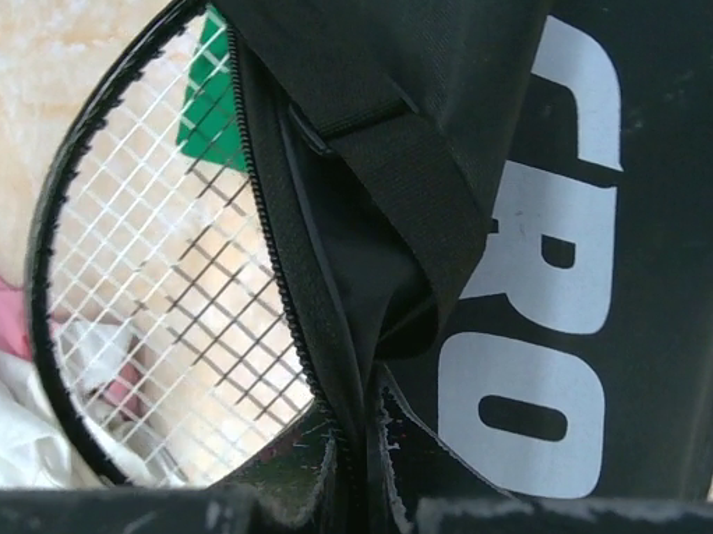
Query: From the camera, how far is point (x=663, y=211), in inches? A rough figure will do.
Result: roughly 10 inches
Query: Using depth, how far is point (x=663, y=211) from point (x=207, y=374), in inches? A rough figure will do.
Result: roughly 11 inches
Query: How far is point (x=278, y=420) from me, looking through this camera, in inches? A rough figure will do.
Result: roughly 14 inches
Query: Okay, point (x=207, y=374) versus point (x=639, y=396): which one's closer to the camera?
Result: point (x=639, y=396)
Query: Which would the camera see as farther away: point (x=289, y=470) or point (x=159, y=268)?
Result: point (x=159, y=268)
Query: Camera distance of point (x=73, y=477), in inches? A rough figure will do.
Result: roughly 15 inches
